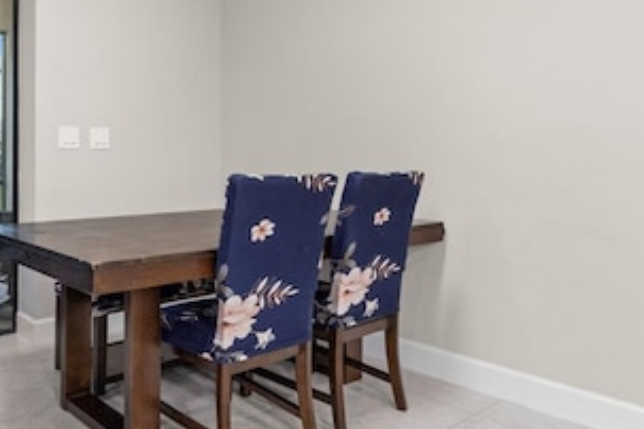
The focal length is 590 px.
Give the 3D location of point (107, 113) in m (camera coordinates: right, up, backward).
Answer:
(-1.35, 0.64, -3.51)

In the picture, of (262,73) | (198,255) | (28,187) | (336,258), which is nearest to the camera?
(198,255)

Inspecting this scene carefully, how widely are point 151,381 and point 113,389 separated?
2.30 feet

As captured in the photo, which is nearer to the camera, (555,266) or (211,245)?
(211,245)

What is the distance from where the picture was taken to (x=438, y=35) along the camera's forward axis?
3.07 m

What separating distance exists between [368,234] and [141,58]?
2147mm

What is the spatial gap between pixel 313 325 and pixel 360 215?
0.47 metres

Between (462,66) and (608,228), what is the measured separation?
37.7 inches

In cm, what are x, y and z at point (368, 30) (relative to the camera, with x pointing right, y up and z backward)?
(22, 101, -333)

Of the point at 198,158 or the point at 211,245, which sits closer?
the point at 211,245

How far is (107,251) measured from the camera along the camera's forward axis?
1.86 meters

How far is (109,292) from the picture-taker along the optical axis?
1.70 m

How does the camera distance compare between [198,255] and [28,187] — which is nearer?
[198,255]

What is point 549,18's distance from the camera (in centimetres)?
275

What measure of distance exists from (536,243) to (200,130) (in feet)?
7.43

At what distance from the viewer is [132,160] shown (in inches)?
145

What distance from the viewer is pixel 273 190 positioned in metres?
1.92

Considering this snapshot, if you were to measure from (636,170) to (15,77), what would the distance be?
319 cm

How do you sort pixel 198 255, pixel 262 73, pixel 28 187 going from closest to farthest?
1. pixel 198 255
2. pixel 28 187
3. pixel 262 73

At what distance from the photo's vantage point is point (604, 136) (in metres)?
2.64

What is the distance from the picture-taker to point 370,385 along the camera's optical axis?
302 cm

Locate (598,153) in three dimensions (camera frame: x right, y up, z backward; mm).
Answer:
(1066, 251, -2665)

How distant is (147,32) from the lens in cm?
369
